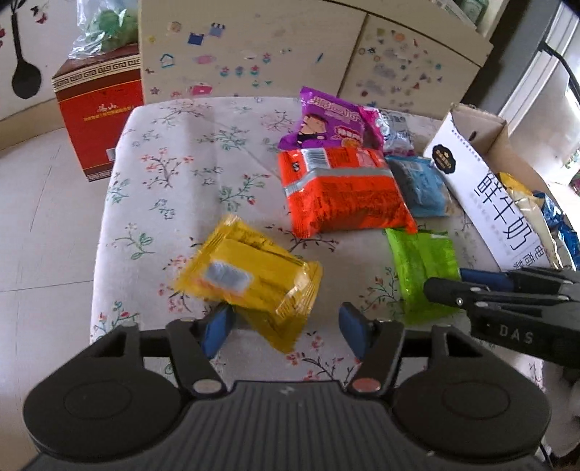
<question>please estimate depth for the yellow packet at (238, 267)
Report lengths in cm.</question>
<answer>15.5 cm</answer>
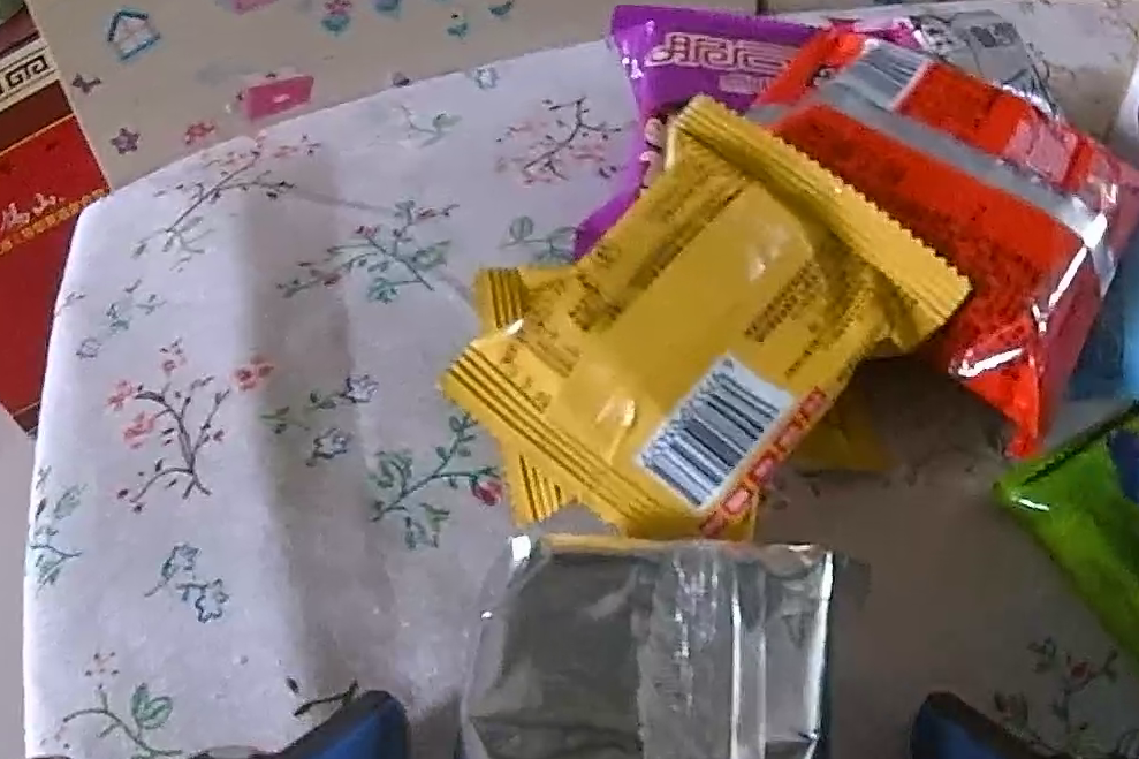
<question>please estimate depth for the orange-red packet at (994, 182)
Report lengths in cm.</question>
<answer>17.1 cm</answer>
